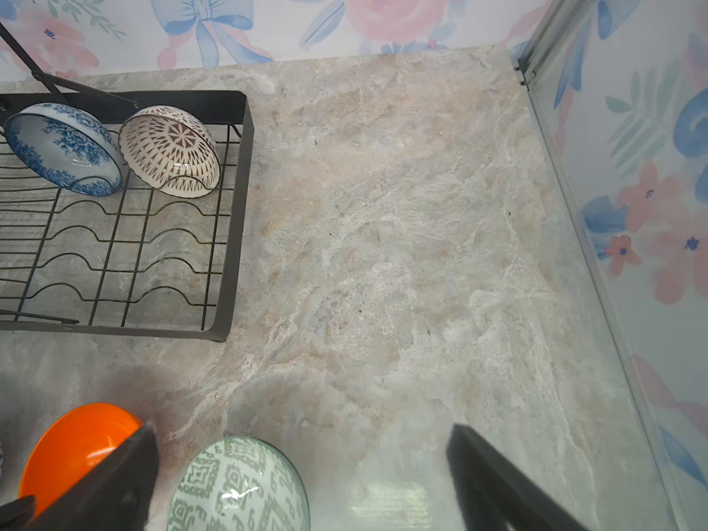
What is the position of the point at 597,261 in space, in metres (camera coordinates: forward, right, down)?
(0.434, 0.293, -0.004)

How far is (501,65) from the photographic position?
0.514m

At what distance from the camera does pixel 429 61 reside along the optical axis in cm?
50.7

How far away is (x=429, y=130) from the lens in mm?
460

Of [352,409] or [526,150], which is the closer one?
[352,409]

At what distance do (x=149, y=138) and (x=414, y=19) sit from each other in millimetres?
409

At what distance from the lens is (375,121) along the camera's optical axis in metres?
0.459

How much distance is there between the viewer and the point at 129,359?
0.313m

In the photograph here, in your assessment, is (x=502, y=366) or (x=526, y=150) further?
(x=526, y=150)

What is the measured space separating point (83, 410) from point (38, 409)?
104 mm

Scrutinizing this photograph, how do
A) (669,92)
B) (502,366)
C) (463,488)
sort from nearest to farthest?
(463,488), (502,366), (669,92)

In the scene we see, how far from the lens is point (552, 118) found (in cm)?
53.9

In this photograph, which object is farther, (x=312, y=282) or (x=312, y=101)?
(x=312, y=101)

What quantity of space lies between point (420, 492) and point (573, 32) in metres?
0.595

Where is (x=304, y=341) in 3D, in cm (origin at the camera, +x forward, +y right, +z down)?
(34.3, -5.9, 8.0)

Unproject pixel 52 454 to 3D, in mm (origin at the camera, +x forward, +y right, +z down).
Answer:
(240, -276, 163)

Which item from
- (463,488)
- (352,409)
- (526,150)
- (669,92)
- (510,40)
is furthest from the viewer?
(510,40)

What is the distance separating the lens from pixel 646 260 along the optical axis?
411 mm

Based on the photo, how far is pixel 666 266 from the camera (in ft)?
1.284

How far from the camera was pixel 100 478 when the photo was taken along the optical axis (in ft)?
0.188

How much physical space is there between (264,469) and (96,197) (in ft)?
1.273

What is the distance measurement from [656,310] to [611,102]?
242mm

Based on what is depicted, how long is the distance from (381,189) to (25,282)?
18.39 inches
